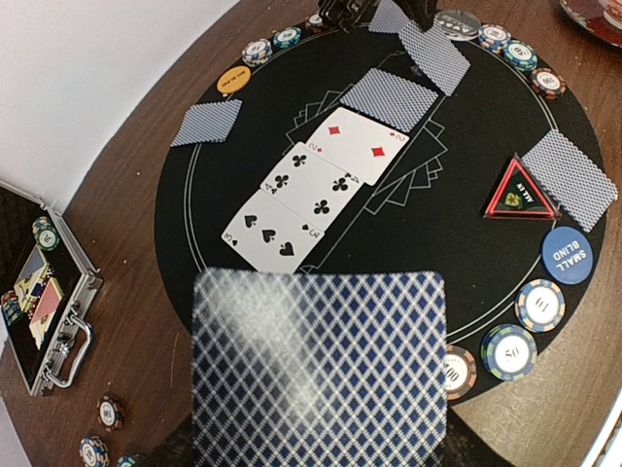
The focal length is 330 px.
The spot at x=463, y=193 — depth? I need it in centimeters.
26 centimeters, roughly.
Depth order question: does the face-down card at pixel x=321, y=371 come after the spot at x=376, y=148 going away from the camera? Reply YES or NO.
NO
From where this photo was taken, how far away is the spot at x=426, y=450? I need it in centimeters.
It's about 6 centimeters away.
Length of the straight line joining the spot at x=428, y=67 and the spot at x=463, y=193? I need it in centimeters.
roughly 15 centimeters
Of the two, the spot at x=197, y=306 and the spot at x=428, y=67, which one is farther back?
The spot at x=428, y=67 is further away.
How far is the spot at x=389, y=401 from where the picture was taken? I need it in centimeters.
Close to 7 centimeters.
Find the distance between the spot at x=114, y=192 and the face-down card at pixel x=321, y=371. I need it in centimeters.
About 44 centimeters, straight-line.
